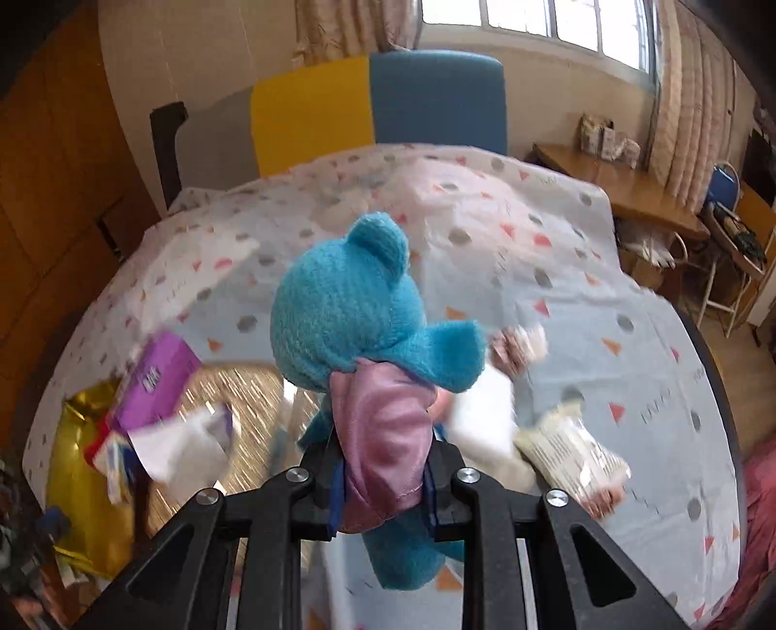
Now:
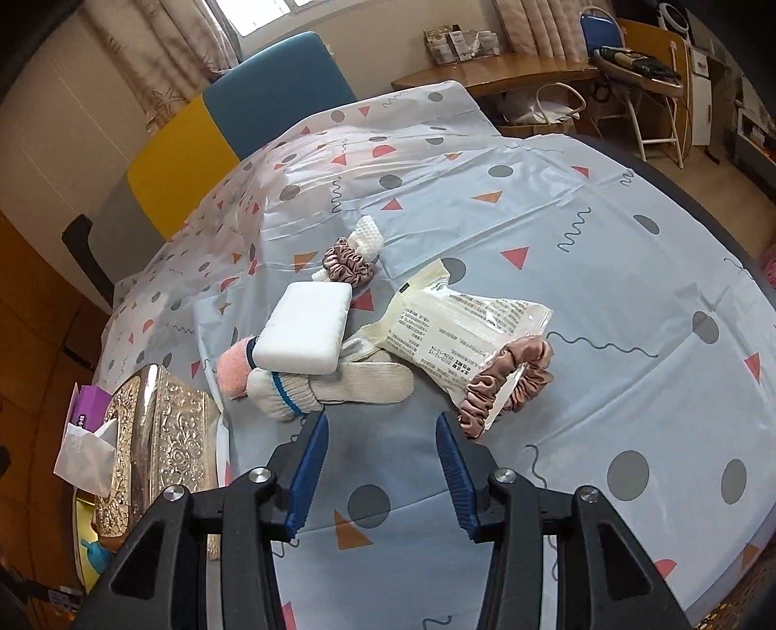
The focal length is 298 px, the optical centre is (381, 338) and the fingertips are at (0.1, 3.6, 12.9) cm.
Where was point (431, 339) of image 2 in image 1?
[567, 464]
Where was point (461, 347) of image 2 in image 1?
[582, 478]
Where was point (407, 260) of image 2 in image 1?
[547, 373]
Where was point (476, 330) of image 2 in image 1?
[594, 470]
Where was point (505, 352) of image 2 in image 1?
[608, 495]
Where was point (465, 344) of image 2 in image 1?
[585, 477]
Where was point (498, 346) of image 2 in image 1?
[601, 486]
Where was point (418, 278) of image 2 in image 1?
[564, 407]
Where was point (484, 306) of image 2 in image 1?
[602, 454]
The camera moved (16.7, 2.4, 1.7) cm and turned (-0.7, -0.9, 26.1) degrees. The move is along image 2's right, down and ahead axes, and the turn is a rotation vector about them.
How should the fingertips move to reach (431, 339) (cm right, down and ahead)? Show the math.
Same point in image 1: (567, 464)
Lens distortion: too large to triangulate
Depth ≈ 19.0 cm
Right of the camera = (x - centre x) * depth / focal length = (431 - 381) * 19.0 / 298 = 3.2 cm
Down from the camera = (y - centre y) * depth / focal length = (339 - 338) * 19.0 / 298 = 0.1 cm
From the fingertips = (right, down, depth) - fingertips = (3.2, 0.1, 19.0) - (0.1, 3.6, 12.9) = (3.1, -3.5, 6.1) cm
Between the fingers? no
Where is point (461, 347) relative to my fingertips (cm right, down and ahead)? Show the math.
Same point in image 1: (582, 478)
Lens distortion: too large to triangulate
Depth ≈ 17.8 cm
Right of the camera = (x - centre x) * depth / focal length = (461 - 381) * 17.8 / 298 = 4.8 cm
Down from the camera = (y - centre y) * depth / focal length = (347 - 338) * 17.8 / 298 = 0.5 cm
From the fingertips = (right, down, depth) - fingertips = (4.8, 0.5, 17.8) - (0.1, 3.6, 12.9) = (4.7, -3.1, 4.9) cm
Between the fingers? no
